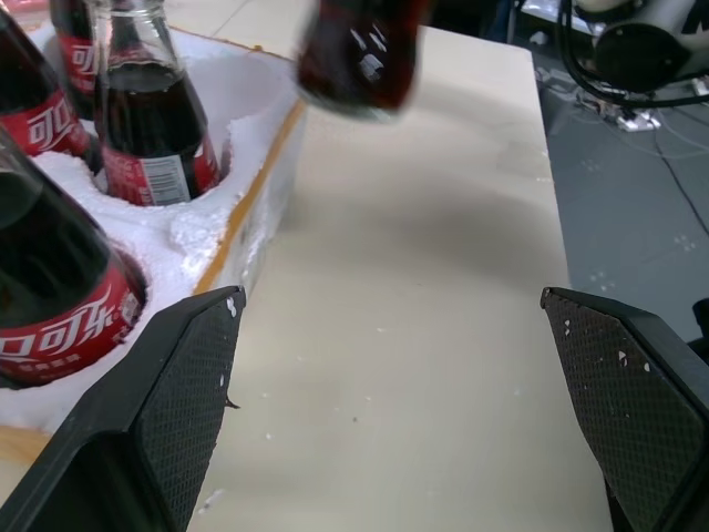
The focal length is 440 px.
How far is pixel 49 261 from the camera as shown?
132 mm

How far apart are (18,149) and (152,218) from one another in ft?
0.171

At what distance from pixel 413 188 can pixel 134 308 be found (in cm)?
24.5

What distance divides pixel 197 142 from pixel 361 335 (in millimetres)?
139

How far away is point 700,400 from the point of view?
0.058 meters

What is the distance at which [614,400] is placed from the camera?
0.075 m

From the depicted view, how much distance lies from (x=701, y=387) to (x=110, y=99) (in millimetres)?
209

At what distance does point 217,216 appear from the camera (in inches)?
7.34

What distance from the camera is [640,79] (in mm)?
315

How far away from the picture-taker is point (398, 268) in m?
0.298

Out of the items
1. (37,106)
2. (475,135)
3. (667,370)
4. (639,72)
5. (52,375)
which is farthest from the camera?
(475,135)

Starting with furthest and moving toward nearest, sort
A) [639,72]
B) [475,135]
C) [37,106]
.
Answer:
[475,135], [639,72], [37,106]

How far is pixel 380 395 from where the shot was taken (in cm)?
24.0

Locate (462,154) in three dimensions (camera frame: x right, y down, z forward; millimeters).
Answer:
(99, -104, 399)

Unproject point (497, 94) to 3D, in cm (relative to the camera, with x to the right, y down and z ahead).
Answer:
(16.1, -19.5, 48.6)

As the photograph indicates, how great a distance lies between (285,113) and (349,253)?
102 millimetres

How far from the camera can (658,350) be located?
0.067 meters

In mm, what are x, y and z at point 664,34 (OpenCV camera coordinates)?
(212, -161, 295)

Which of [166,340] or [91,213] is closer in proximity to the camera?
[166,340]

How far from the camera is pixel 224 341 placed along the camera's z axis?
90 mm

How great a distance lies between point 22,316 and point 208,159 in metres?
0.109

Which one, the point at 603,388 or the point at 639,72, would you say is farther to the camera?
the point at 639,72

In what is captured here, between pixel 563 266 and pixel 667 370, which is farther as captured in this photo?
pixel 563 266
